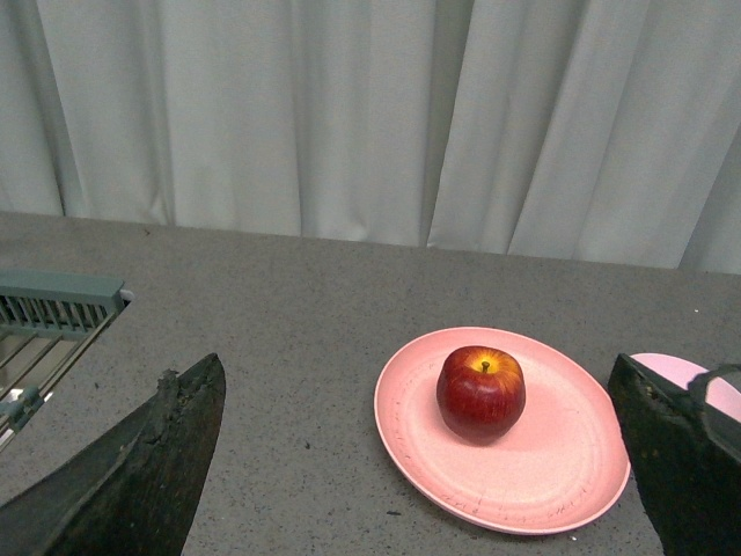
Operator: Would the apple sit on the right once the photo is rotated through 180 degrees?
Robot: No
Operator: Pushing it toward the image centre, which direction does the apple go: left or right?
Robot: Left
